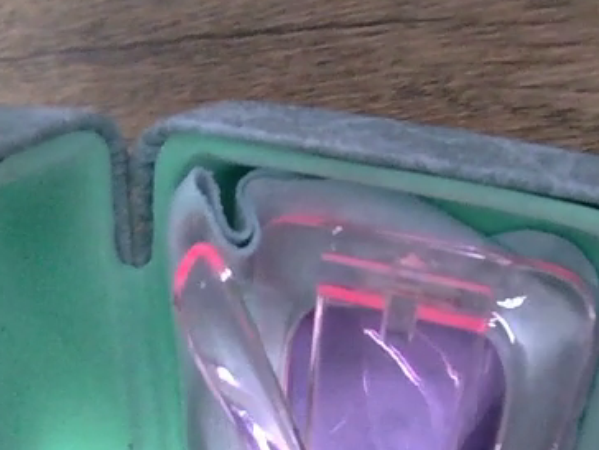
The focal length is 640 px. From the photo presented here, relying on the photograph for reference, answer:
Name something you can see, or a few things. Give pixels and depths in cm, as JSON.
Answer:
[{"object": "open teal case", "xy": [451, 154], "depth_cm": 7.2}, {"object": "sunglasses", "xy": [385, 384], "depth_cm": 8.8}]

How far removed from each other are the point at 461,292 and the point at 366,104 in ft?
0.09

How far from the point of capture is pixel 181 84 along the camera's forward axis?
93 millimetres

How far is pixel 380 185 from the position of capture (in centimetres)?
7.3

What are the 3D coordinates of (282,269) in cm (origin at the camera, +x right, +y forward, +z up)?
(-0.2, 8.6, -0.6)

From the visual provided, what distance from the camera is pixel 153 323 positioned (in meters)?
0.09

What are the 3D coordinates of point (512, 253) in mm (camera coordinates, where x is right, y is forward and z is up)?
(26, 78, -3)

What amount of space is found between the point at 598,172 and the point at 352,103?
0.103 feet

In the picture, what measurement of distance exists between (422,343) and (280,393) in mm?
22

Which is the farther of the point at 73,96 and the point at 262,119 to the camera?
the point at 73,96

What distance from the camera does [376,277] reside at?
0.08m

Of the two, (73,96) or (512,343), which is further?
(73,96)

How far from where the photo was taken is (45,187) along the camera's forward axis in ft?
0.24

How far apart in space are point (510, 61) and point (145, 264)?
0.05 metres

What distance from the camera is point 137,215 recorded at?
3.36 inches

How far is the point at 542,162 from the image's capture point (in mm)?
70

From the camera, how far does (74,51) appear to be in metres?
0.10
